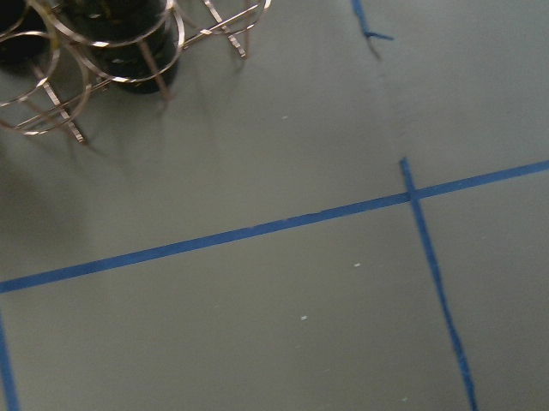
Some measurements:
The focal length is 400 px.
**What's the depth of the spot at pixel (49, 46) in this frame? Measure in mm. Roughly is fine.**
369

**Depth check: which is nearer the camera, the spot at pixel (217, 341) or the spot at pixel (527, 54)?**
spot at pixel (217, 341)

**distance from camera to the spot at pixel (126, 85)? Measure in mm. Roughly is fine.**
367

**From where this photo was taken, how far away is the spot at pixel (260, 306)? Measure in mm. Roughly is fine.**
368

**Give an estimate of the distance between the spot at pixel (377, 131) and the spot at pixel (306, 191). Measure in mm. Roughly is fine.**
96

